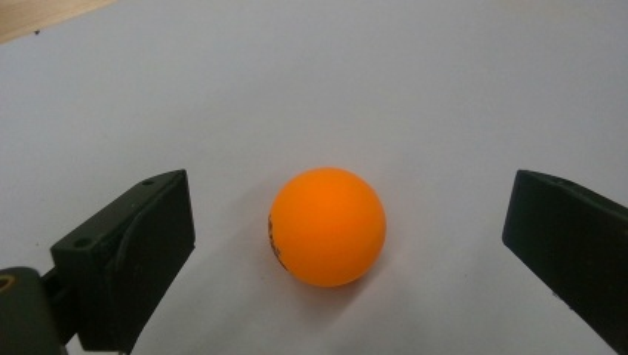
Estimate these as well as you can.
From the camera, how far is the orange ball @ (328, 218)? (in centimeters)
10 cm
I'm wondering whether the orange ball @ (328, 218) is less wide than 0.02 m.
No
